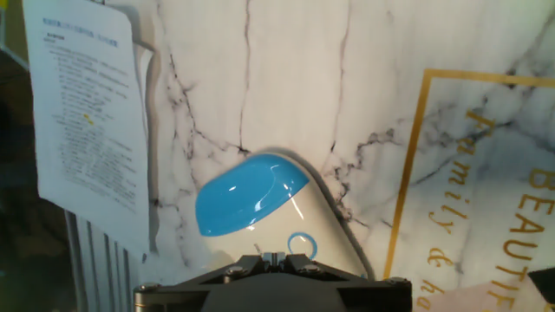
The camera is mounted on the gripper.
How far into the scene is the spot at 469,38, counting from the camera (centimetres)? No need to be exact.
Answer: 24 cm.
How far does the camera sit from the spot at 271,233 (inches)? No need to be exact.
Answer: 14 in.
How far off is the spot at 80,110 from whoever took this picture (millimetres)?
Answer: 497 mm.
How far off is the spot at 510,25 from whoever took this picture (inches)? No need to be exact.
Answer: 9 in.
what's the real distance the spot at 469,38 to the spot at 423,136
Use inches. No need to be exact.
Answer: 3 in.
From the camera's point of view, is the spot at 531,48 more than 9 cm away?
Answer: Yes.
